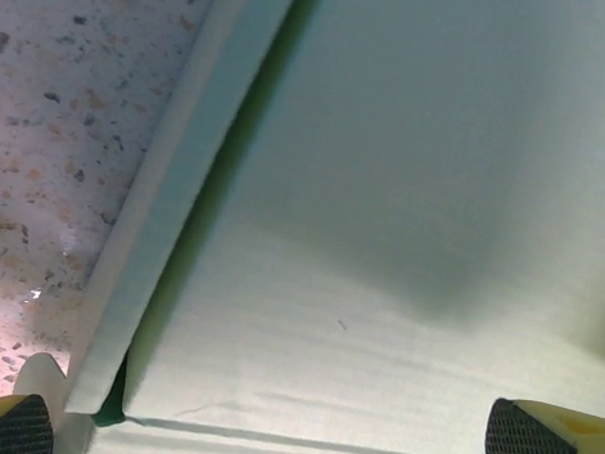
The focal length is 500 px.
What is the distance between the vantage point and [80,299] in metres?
0.116

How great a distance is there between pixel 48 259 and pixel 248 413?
5.7 centimetres

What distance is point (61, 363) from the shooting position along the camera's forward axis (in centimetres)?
12.0

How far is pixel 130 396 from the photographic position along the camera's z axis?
0.082 meters

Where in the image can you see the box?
(389, 188)

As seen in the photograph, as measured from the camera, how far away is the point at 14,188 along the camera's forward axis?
101 mm

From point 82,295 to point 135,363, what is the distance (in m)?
0.043

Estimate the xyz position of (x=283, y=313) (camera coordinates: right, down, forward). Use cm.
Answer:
(-0.4, 1.6, 9.2)

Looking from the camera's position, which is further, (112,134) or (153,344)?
(112,134)

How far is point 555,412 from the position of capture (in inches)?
3.35

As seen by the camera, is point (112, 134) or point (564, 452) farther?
point (112, 134)

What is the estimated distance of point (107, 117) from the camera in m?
0.102

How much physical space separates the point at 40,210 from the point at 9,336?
3.3cm

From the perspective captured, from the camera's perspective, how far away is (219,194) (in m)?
0.078

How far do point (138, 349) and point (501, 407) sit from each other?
65 millimetres

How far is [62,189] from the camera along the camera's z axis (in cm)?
10.5

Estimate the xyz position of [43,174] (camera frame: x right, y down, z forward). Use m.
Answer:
(-0.055, -0.011, 0.102)
